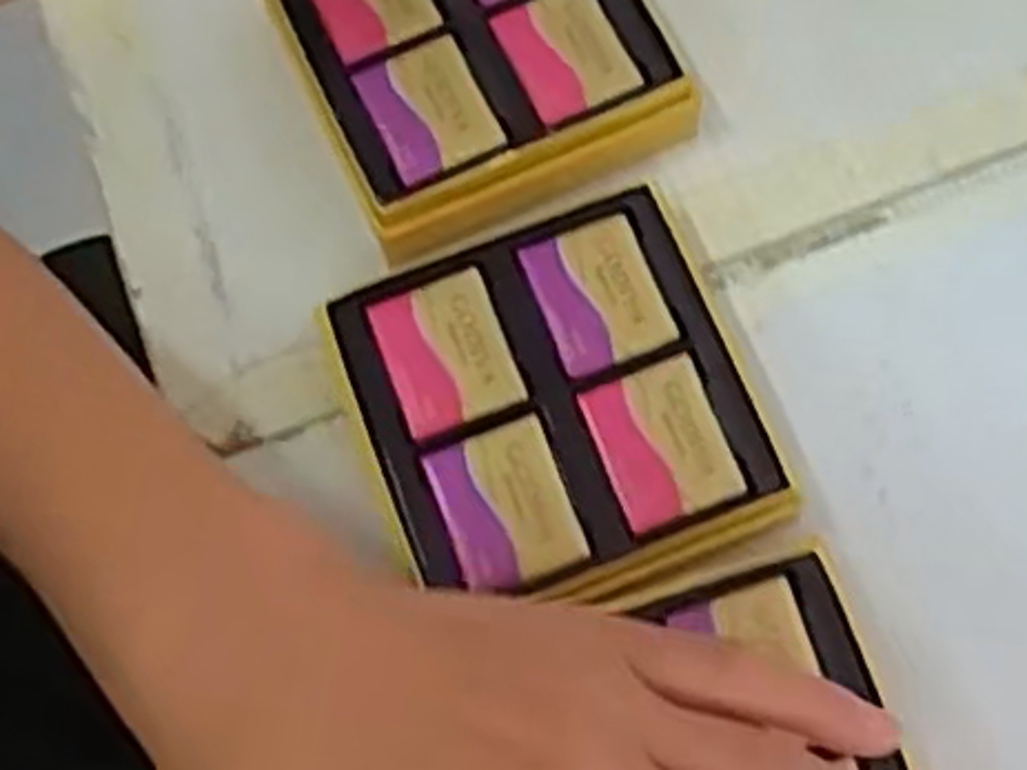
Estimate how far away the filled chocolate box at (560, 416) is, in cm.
35.3
